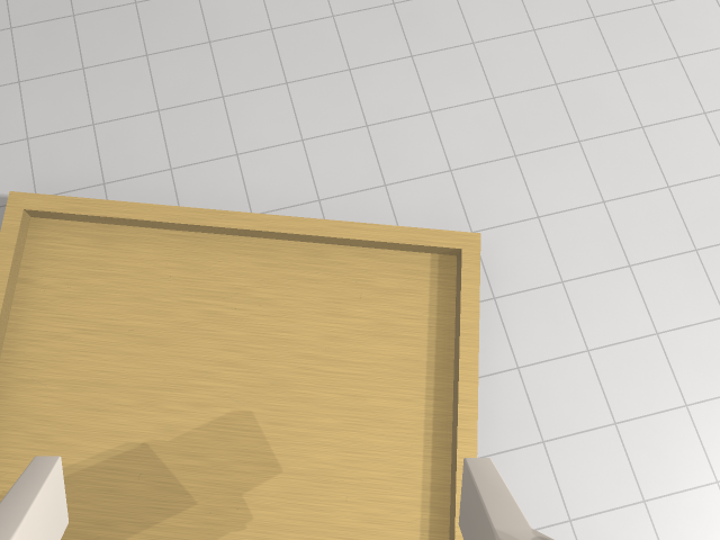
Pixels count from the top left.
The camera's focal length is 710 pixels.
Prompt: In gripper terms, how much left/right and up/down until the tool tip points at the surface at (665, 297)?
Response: right: 152mm / up: 20mm

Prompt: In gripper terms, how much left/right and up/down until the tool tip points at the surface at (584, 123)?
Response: right: 129mm / up: 82mm

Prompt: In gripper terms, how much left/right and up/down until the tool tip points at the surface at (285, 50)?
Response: right: 3mm / up: 111mm

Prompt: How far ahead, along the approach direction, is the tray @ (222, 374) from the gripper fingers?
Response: about 78mm

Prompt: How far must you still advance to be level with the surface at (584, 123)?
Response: about 143mm

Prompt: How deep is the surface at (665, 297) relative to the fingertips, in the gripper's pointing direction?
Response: about 100mm

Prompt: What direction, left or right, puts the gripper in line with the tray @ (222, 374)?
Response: left

